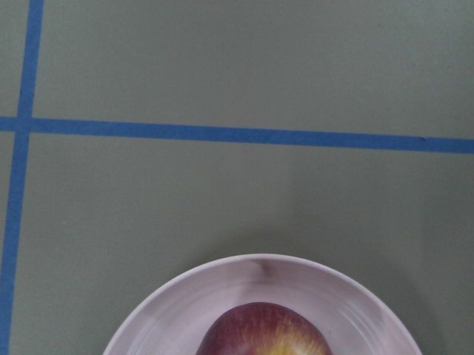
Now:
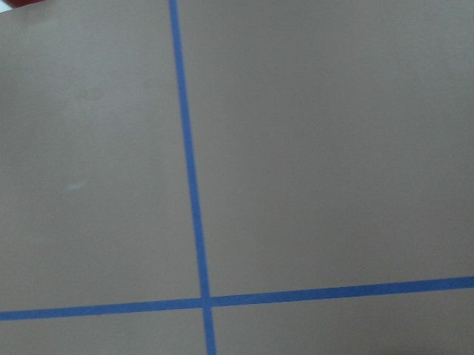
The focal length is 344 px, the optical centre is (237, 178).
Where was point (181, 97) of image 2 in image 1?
out of view
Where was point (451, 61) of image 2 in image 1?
out of view
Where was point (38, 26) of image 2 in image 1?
out of view
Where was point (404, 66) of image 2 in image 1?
out of view
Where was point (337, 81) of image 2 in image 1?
out of view
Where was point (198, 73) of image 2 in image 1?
out of view
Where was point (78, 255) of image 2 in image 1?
out of view
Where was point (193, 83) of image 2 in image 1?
out of view
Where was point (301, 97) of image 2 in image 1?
out of view
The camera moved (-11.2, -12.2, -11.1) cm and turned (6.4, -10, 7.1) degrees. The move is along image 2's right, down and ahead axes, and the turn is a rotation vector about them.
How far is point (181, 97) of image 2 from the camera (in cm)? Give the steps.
Match in image 1: out of view, so can't triangulate
Depth ≈ 39.9 cm
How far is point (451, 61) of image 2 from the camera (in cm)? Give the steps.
Match in image 1: out of view, so can't triangulate
Depth ≈ 34.4 cm
